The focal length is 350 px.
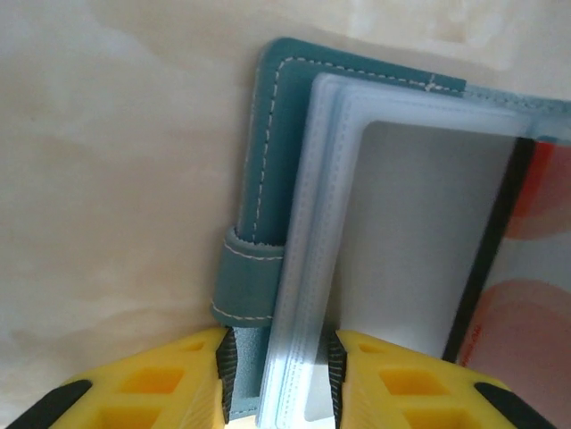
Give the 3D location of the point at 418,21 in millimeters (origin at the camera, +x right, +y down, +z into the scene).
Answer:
(34, -47, 84)

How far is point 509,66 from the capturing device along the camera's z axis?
0.342 ft

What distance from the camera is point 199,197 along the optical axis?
0.08m

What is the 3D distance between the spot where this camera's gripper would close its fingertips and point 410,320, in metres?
0.05

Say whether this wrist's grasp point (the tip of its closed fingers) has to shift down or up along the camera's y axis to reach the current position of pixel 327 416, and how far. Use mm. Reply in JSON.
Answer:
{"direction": "down", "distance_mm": 32}

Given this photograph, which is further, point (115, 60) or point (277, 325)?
point (277, 325)

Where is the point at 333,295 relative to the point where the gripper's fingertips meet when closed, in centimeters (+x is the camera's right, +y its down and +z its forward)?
(1.4, -1.3, 0.2)

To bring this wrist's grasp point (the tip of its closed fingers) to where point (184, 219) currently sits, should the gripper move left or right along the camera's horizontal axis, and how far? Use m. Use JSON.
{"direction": "left", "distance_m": 0.022}

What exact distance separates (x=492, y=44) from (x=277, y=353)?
10.4 centimetres

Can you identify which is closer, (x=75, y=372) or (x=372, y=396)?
(x=372, y=396)

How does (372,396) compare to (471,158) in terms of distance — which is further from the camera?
(471,158)

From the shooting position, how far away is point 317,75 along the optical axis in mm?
73

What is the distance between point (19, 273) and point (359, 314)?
8.4cm

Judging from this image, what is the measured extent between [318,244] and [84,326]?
0.06 meters

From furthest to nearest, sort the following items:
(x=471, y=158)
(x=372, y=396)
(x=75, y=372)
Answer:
(x=471, y=158) > (x=75, y=372) > (x=372, y=396)

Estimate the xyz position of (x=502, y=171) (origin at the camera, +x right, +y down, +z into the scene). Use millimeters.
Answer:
(69, -14, 107)

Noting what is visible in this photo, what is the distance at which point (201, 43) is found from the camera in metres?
0.07

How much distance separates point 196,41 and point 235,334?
6.8cm

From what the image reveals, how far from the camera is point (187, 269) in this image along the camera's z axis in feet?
0.27

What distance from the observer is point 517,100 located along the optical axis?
10.6 centimetres

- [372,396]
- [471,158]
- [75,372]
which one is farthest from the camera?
[471,158]

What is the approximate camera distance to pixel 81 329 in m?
0.08

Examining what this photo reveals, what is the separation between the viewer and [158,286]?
8.1 cm

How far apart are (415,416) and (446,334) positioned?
77mm

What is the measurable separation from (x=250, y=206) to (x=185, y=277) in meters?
0.02

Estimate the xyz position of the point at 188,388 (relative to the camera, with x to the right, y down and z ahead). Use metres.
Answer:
(-0.016, 0.030, 0.061)

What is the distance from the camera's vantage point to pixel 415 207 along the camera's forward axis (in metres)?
0.10
